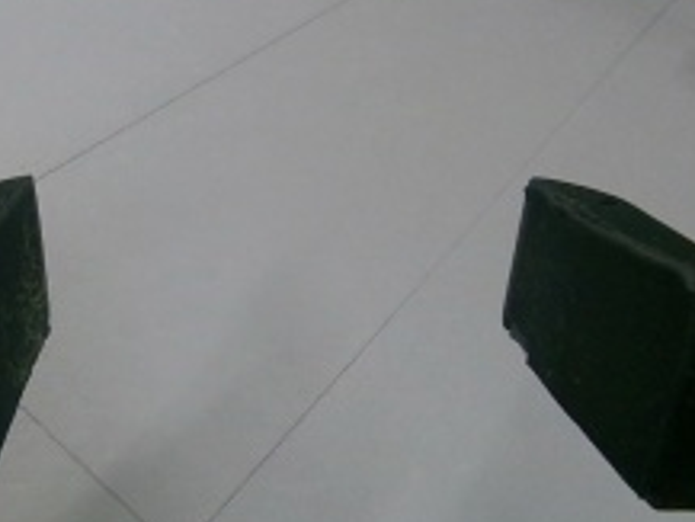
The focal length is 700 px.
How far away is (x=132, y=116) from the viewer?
196mm

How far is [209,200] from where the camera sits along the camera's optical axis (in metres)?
0.183

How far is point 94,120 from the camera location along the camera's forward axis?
190 mm

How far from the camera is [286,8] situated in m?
0.258

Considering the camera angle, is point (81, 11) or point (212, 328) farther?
point (81, 11)

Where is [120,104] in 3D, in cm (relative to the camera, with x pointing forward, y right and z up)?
(19.8, -6.7, 4.6)

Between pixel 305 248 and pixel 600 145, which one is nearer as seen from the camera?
pixel 305 248

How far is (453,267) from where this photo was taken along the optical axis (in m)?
0.192

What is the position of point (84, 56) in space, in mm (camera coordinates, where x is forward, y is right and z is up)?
(208, -82, 64)

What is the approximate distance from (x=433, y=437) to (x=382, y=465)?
1.5cm

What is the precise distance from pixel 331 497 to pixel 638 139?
0.182 m

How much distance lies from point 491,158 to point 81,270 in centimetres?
13.4

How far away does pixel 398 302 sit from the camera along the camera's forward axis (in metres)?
0.178

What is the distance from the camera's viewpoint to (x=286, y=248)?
0.180 m

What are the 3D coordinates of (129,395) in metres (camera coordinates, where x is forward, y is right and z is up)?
(0.139, -0.045, -0.028)

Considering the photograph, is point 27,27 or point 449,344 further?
point 27,27

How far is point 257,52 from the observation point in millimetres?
234

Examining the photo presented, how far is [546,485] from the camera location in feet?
0.513

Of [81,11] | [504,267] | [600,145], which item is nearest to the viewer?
[504,267]

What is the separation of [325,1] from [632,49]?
0.128 m

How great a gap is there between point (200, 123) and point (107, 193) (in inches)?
1.62

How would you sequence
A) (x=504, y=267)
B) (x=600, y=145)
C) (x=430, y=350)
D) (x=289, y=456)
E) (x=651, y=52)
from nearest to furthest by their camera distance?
(x=289, y=456) < (x=430, y=350) < (x=504, y=267) < (x=600, y=145) < (x=651, y=52)

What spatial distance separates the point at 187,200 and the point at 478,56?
5.51 inches
